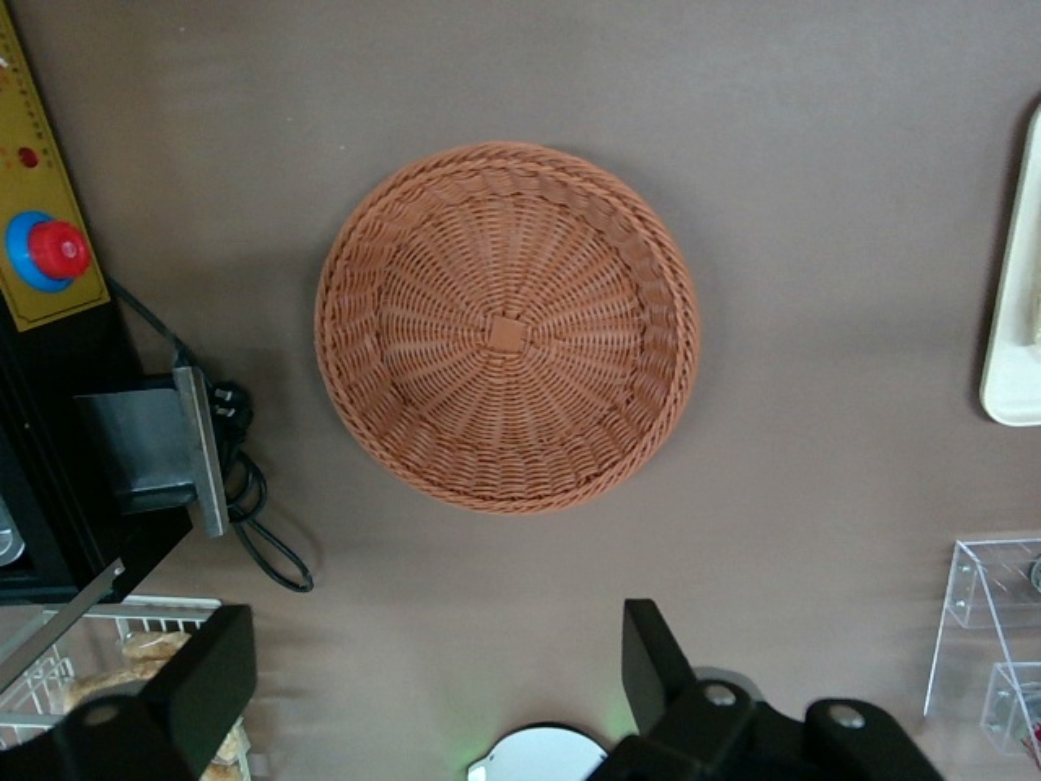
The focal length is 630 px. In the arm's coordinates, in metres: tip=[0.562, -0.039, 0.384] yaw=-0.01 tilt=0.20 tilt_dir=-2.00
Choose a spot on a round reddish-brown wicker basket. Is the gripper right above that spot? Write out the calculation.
Round reddish-brown wicker basket: at (506, 326)
Spot straight below the gripper: (544, 309)
Gap right in the image ≈ -0.030 m
Gap up in the image ≈ -0.014 m
Image right, in the arm's axes = (cos(yaw), sin(yaw)) = (cos(-0.01), sin(-0.01)) = (1.000, -0.010)
Image up, in the arm's axes = (-sin(yaw), cos(yaw)) = (0.010, 1.000)
Move = gap right × image right + gap up × image up = -0.030 × (1.000, -0.010) + (-0.014) × (0.010, 1.000) = (-0.030, -0.014) m
Goal = tip + move = (0.562, -0.039) + (-0.030, -0.014) = (0.532, -0.053) m
Length of the move = √((-0.030)² + (-0.014)²) = 0.033 m
Lined up (within 0.02 m)? 0.033 ≥ 0.02, so no
